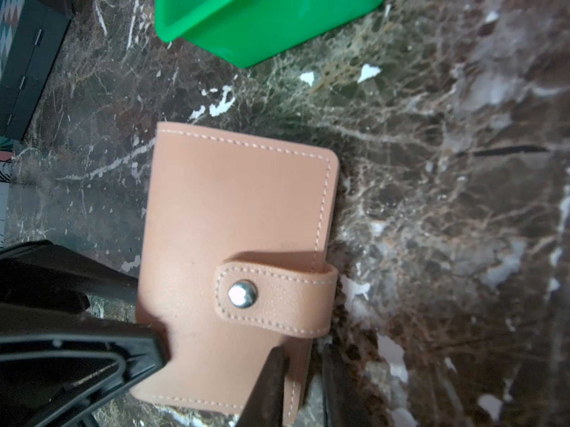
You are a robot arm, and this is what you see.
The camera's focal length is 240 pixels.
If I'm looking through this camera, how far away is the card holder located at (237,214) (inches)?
3.6 inches from the camera.
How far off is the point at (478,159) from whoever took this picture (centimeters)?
About 7.0 centimeters.
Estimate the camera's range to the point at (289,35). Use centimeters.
Its depth is about 10.5 centimeters.
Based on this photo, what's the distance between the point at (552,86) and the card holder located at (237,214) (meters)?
The distance is about 0.102 meters.
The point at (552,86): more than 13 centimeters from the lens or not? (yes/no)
No.
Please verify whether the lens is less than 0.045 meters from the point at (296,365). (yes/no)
No.
